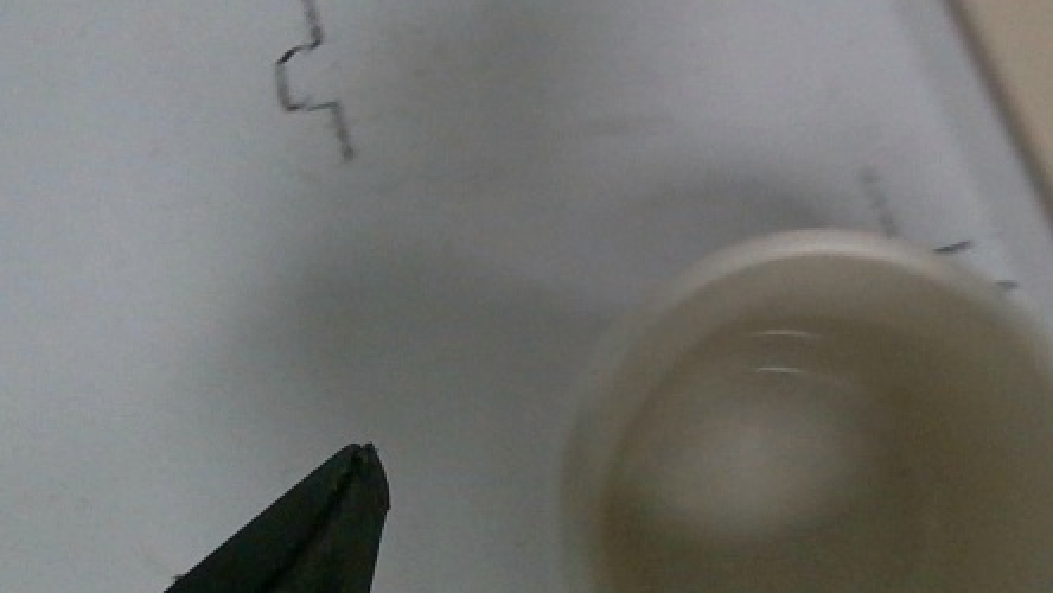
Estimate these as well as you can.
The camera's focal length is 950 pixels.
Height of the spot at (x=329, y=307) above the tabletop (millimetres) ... 0
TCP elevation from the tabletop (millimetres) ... 138
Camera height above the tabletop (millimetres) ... 241
